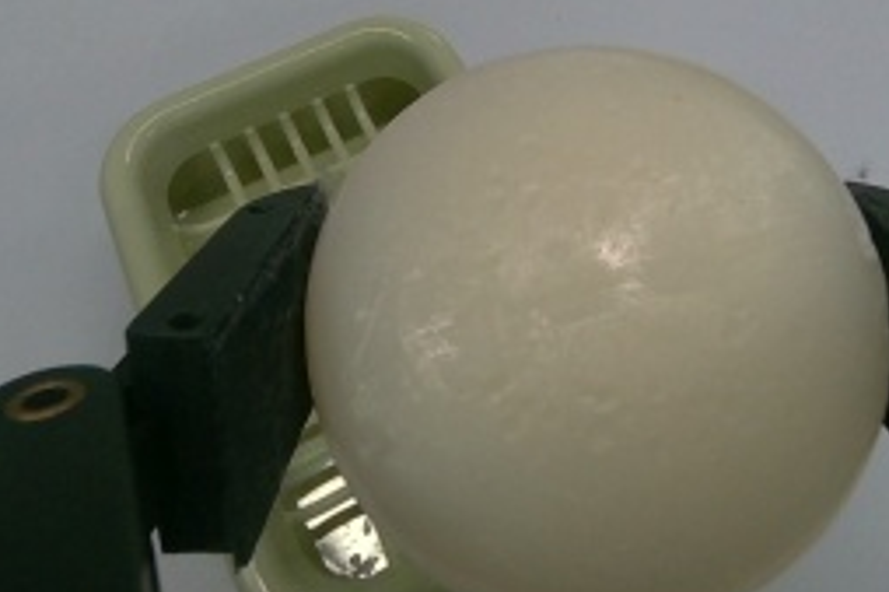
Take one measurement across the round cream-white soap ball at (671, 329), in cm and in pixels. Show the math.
True size ~ 6.1 cm
Endpoints: (309, 329), (887, 329)
Size in the image = 887 - 309 = 578 px
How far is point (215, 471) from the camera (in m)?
0.07
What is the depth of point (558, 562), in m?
0.07
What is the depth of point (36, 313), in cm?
18.4
